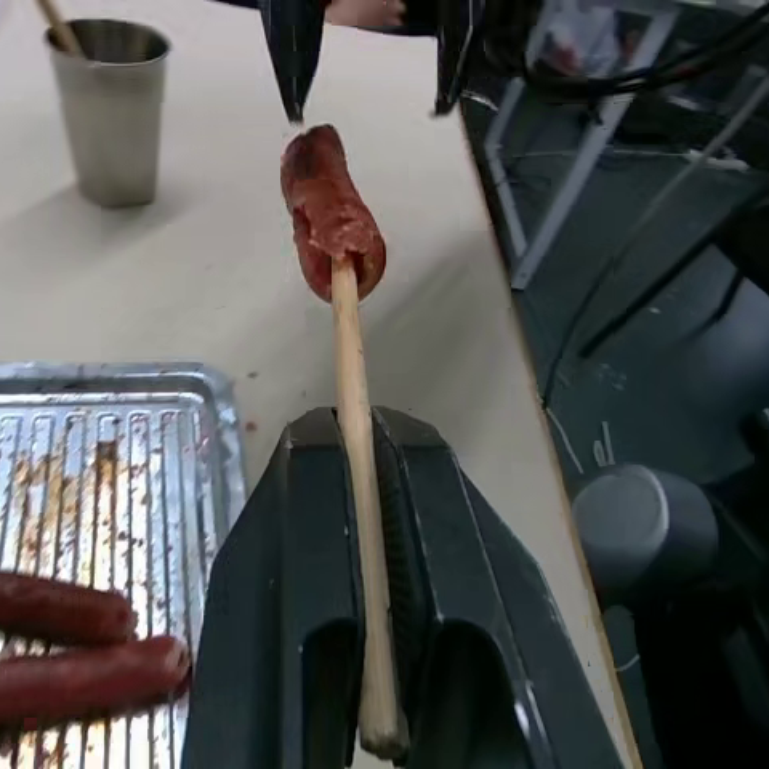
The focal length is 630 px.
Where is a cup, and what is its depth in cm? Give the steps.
Position in the image: (111, 114)
Endpoints: (63, 113), (161, 113)
Size in pixels = 161 - 63 = 98 px
True size ~ 5.0 cm
Depth = focal length * true size / size in pixels = 630 * 5.0 / 98 = 32.1 cm
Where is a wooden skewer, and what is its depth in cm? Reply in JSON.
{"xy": [351, 345], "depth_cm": 10.5}
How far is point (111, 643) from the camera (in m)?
0.186
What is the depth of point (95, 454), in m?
0.237
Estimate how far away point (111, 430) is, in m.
0.246
